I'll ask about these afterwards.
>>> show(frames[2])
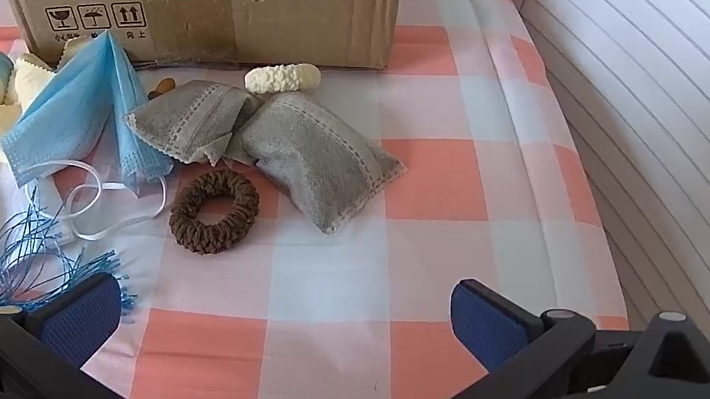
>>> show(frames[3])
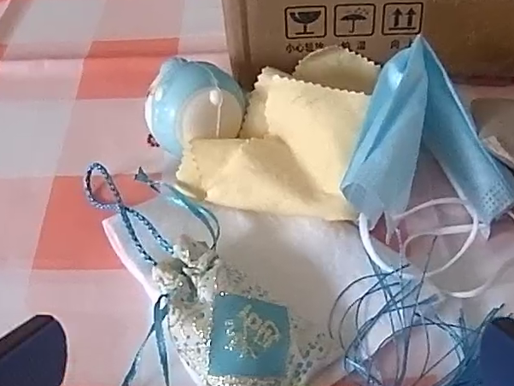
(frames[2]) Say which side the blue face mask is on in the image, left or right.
Left
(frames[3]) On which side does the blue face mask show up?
Right
